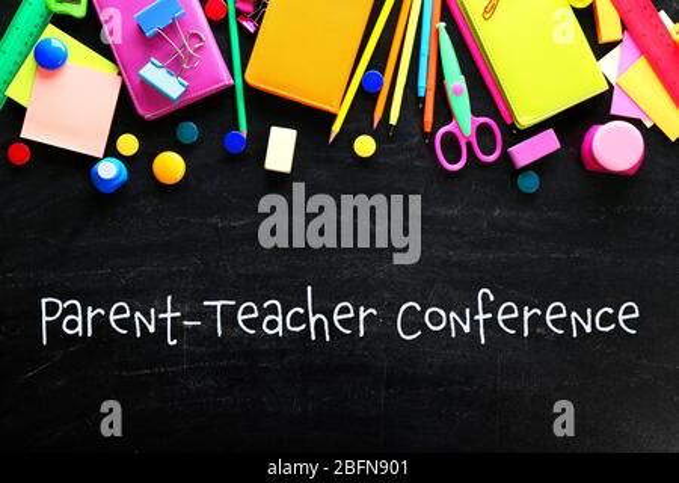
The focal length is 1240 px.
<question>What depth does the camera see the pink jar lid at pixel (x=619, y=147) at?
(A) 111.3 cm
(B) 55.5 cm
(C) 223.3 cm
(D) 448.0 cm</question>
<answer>(A) 111.3 cm</answer>
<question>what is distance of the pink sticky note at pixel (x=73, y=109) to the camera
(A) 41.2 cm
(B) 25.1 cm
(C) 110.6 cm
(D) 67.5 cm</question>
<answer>(C) 110.6 cm</answer>
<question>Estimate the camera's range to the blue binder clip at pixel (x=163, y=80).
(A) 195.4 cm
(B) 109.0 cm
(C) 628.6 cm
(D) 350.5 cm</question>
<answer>(B) 109.0 cm</answer>
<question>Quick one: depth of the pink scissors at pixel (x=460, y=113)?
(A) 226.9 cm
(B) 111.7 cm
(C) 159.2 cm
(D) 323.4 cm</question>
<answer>(B) 111.7 cm</answer>
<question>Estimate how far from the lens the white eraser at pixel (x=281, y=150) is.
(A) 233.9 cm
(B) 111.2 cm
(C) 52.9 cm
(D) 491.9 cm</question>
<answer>(B) 111.2 cm</answer>
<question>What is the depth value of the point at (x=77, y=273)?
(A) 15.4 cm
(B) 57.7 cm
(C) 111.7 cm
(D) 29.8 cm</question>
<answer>(C) 111.7 cm</answer>
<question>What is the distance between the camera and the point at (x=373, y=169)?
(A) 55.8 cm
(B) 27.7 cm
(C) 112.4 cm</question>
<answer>(C) 112.4 cm</answer>
